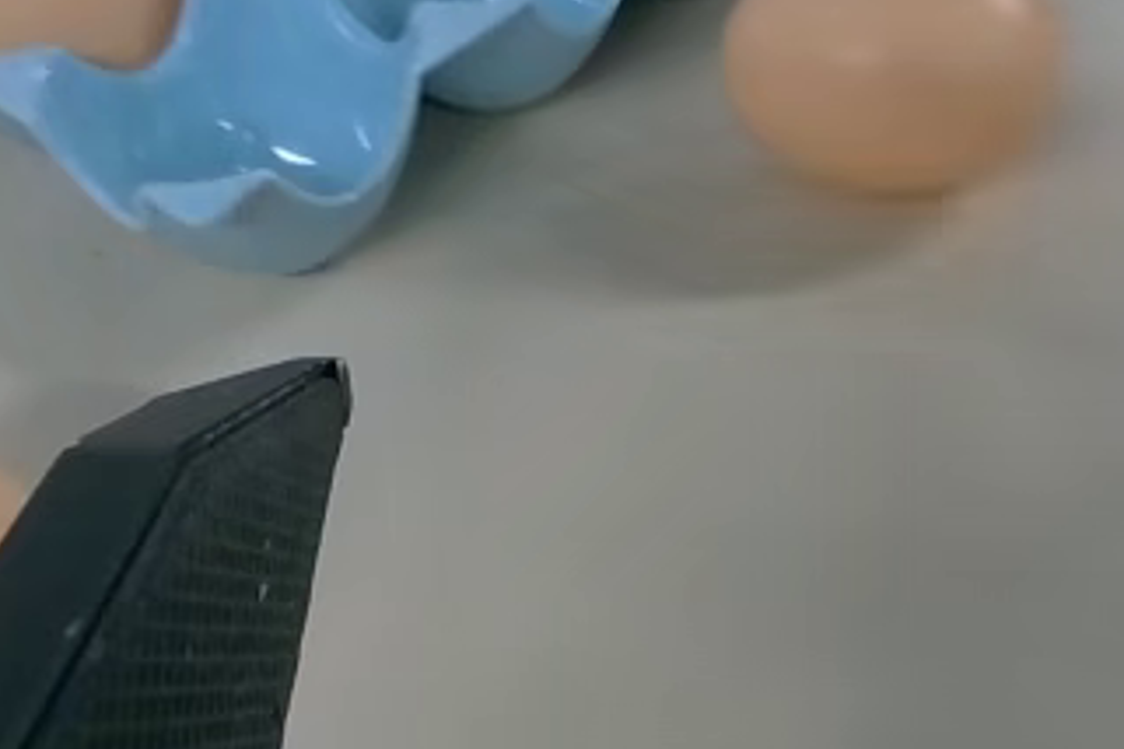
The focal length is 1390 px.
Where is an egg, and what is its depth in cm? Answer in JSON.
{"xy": [894, 50], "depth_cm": 18.9}
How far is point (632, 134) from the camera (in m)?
0.228
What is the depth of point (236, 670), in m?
0.080
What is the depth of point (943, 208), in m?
0.207
